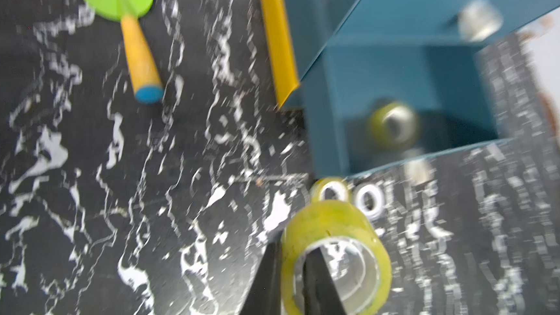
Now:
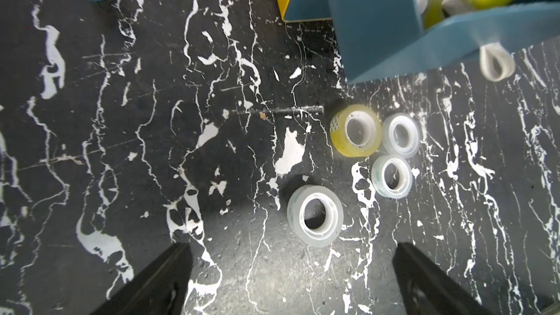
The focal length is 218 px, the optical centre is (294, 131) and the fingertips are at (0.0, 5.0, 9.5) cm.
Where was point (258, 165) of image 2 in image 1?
[251, 221]
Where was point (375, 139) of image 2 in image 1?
[345, 204]
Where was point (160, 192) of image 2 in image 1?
[178, 240]
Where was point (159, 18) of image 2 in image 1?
[190, 108]
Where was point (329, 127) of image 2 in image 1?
[309, 192]
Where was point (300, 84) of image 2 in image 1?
[289, 158]
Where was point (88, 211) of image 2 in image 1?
[127, 251]
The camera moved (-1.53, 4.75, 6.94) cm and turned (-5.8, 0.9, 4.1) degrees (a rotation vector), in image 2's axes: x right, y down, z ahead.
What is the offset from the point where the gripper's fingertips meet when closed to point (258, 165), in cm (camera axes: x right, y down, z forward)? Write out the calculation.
In image 1: (251, 221)
Lens distortion: small, but non-square pixels can throw off triangulation
Depth by eye ≈ 19.1 cm
Right of the camera ≈ -3.2 cm
Down from the camera ≈ 2.8 cm
Offset = (right, down, depth) - fingertips = (-3.2, 2.8, 19.1) - (0.0, 5.0, 9.5) = (-3.2, -2.2, 9.6) cm
Between the fingers? no
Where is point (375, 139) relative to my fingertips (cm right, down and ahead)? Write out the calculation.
In image 1: (345, 204)
Lens distortion: small, but non-square pixels can throw off triangulation
Depth by eye ≈ 21.0 cm
Right of the camera = (x - centre x) × depth / focal length = (375 - 294) × 21.0 / 218 = 7.8 cm
Down from the camera = (y - centre y) × depth / focal length = (139 - 131) × 21.0 / 218 = 0.8 cm
Offset = (right, down, depth) - fingertips = (7.8, 0.8, 21.0) - (0.0, 5.0, 9.5) = (7.8, -4.2, 11.5) cm
Between the fingers? no
